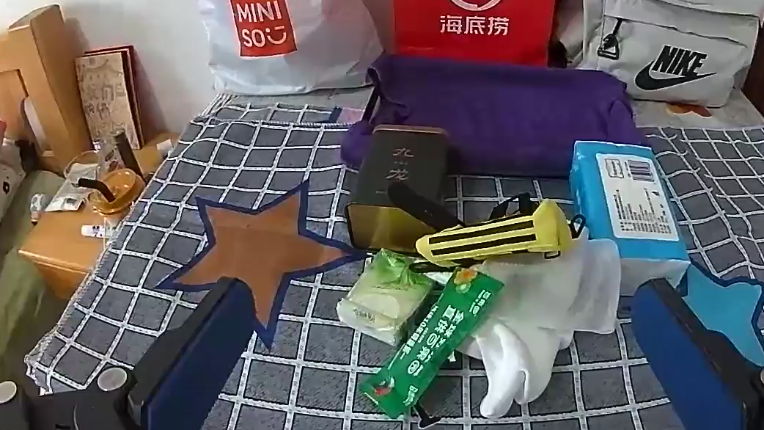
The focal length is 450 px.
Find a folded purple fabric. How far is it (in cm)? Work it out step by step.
Pixel: (496, 114)
Endpoints: (364, 111), (636, 124)
Span in pixels = sqrt((636 - 364)^2 + (124 - 111)^2) = 272 px
True span ≈ 34.8 cm
Distance = focal length * true span / span in pixels = 450 * 34.8 / 272 = 57.6 cm
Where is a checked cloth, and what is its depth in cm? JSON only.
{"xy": [306, 385], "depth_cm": 29.6}
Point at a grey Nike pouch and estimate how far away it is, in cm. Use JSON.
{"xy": [665, 48], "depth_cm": 60.2}
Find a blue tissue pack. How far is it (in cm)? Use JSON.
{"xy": [628, 209], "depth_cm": 37.9}
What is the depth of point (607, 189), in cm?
40.0
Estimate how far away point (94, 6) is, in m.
0.676
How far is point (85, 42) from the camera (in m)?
0.717
